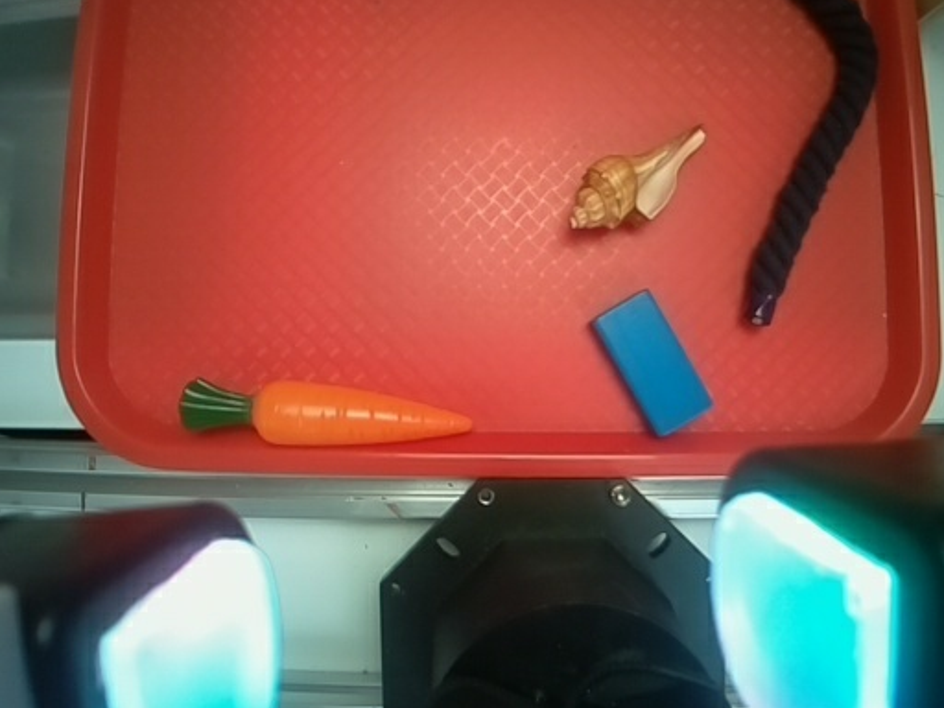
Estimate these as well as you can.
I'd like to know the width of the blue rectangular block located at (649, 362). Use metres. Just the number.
0.032
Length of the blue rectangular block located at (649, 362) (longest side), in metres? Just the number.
0.064
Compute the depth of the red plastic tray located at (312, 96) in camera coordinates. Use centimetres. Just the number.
29.1
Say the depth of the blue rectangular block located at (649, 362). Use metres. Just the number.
0.278
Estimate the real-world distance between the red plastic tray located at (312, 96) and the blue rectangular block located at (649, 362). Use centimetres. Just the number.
20.5
